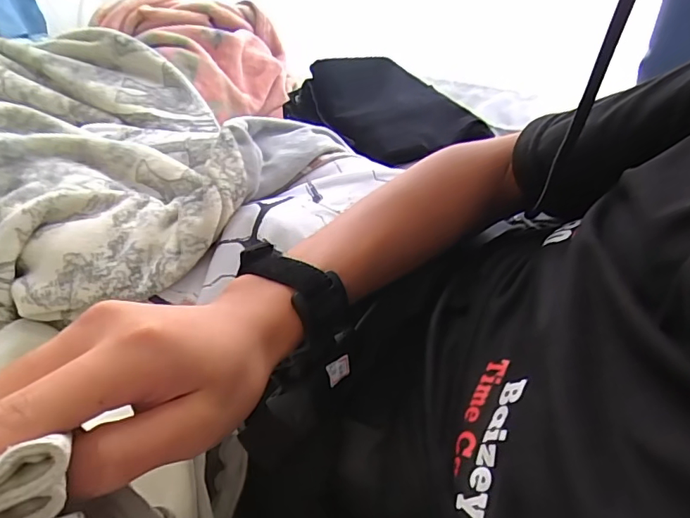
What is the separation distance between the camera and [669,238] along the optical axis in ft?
0.723

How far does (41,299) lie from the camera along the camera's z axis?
41.2 centimetres

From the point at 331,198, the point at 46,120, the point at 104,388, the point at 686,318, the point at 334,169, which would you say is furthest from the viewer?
the point at 46,120

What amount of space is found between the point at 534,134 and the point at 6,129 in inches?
27.03

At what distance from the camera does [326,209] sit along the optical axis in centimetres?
45.7

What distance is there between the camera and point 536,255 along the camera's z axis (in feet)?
1.035

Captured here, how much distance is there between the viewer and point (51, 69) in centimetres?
78.2

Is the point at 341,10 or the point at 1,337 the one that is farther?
the point at 341,10

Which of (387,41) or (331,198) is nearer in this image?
(331,198)

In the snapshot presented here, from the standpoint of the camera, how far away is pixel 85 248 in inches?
16.75

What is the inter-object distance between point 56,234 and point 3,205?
11.4 cm

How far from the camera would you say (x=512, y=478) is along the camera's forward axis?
0.708ft

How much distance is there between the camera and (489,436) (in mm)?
243

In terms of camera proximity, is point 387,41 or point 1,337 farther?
point 387,41

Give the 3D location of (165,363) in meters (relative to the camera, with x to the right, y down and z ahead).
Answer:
(-0.066, 0.039, 0.184)

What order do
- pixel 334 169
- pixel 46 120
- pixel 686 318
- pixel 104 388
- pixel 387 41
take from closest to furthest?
1. pixel 104 388
2. pixel 686 318
3. pixel 334 169
4. pixel 46 120
5. pixel 387 41

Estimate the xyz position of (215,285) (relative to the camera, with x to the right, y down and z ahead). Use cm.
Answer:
(-10.7, 2.2, 41.2)

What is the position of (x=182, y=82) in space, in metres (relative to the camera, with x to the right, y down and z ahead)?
(-0.256, -0.277, 0.786)

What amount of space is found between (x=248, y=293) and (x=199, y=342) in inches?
2.64

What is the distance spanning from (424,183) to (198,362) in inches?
8.47

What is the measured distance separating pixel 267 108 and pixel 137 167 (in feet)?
1.325

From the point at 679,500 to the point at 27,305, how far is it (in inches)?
17.77

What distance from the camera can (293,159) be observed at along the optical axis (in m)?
0.517
